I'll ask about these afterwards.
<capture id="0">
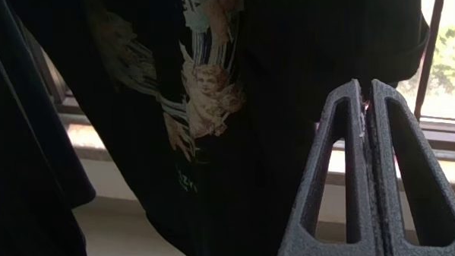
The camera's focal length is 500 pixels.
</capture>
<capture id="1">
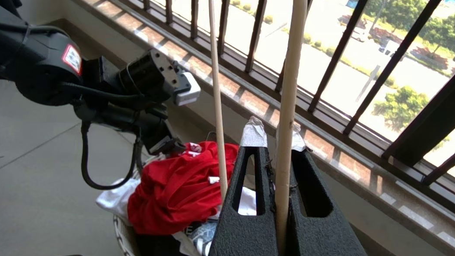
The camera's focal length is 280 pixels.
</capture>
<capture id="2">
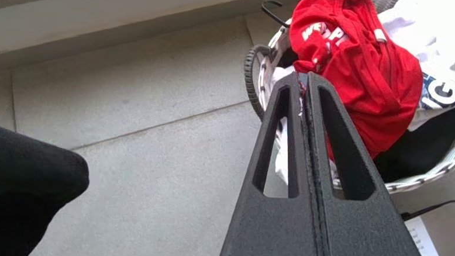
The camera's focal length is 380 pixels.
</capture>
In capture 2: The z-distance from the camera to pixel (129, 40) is 97.3 cm.
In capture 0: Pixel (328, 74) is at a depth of 31.4 cm.
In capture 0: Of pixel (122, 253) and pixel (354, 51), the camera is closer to pixel (354, 51).
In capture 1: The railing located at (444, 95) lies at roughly 60.9 cm from the camera.
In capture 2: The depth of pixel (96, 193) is 87.7 cm.
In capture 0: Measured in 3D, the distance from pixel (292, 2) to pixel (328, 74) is 5.2 cm.
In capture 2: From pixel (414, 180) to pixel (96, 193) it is 65.8 cm.
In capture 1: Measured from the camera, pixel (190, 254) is 56.5 cm away.
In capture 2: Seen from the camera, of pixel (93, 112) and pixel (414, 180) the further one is pixel (93, 112).
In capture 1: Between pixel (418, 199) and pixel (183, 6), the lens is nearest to pixel (418, 199).
